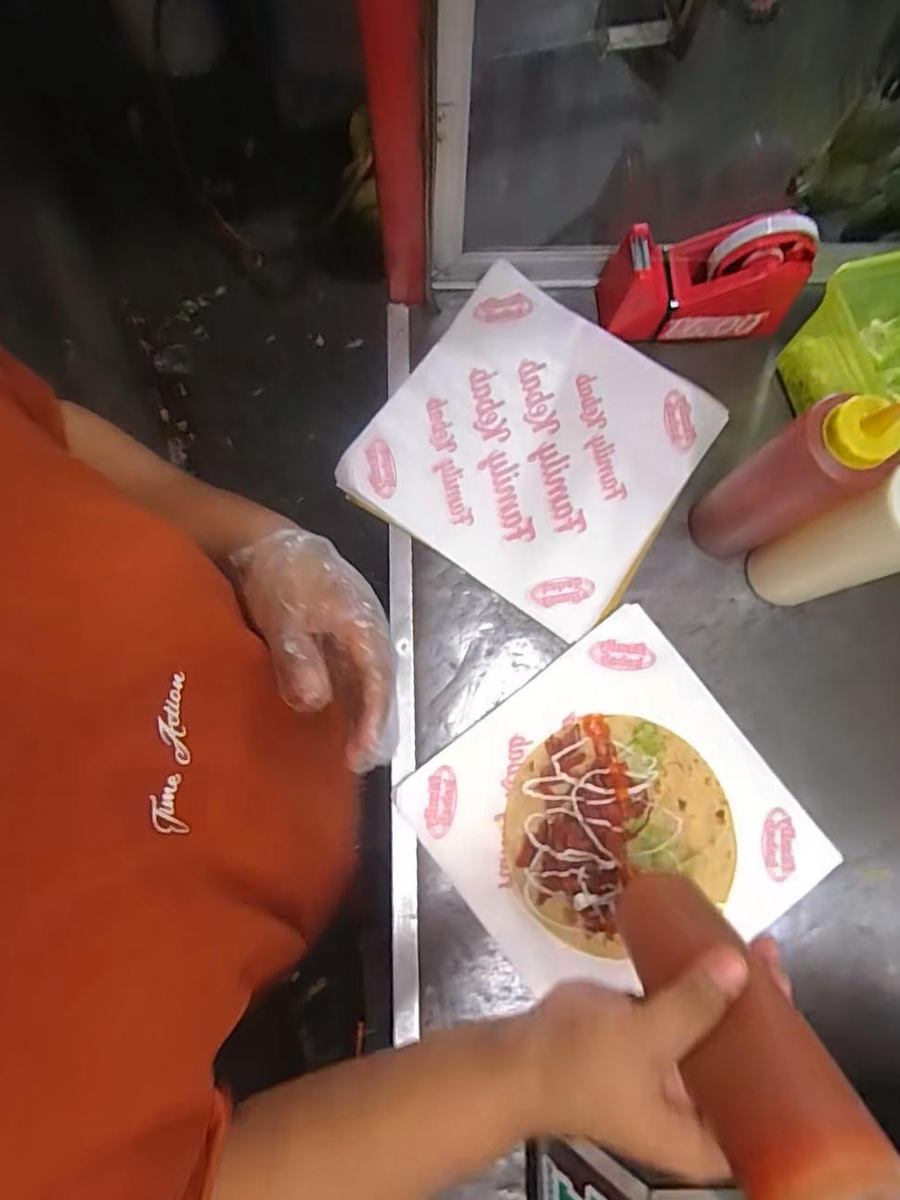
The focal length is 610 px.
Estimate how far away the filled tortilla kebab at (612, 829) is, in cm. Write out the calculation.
Opposite edges: (618, 715), (618, 959)
True span ≈ 18.8 cm
Apparent span = 959 - 715 = 244 px
Depth = focal length × true span / apparent span = 610 × 18.8 / 244 = 47.0 cm
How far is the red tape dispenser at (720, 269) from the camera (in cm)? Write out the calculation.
Opposite edges: (594, 287), (813, 269)
True span ≈ 18.5 cm
Apparent span = √((813 - 594)² + (287 - 269)²) = 220 px
Depth = focal length × true span / apparent span = 610 × 18.5 / 220 = 51.3 cm
